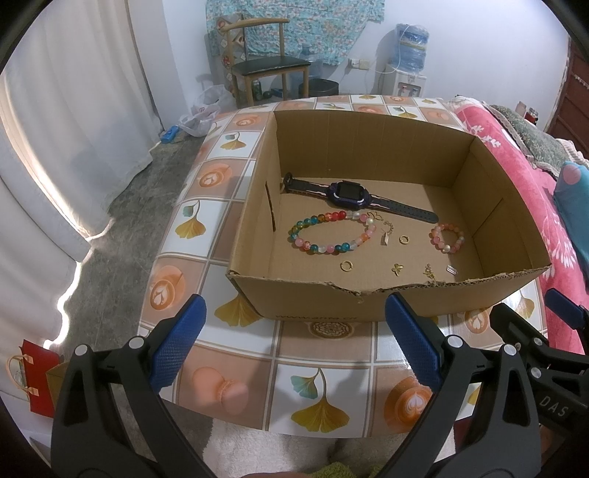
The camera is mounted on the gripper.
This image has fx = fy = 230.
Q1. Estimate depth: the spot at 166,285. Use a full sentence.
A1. The range from the camera to the spot at 166,285 is 23.5 cm.

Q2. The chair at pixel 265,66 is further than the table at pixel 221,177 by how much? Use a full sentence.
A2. In this image, the chair at pixel 265,66 is behind the table at pixel 221,177 by roughly 62.5 cm.

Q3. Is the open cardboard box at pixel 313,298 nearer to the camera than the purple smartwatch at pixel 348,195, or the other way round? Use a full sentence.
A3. Comparing the purple smartwatch at pixel 348,195 with the open cardboard box at pixel 313,298, the nearer to the camera is the open cardboard box.

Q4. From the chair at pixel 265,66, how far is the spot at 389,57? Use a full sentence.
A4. The estimated distance from the spot at 389,57 to the chair at pixel 265,66 is 102.5 cm.

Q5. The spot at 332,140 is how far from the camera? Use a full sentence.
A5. From the viewpoint of this photo, the spot at 332,140 is 27.4 cm away.

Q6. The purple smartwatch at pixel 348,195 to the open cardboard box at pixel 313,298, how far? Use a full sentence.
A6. Measured in 3D, the distance from the purple smartwatch at pixel 348,195 to the open cardboard box at pixel 313,298 is 17.9 cm.

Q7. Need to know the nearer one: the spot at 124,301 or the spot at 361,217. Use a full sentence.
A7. In the comparison between the spot at 124,301 and the spot at 361,217, the closer to the camera is the spot at 361,217.

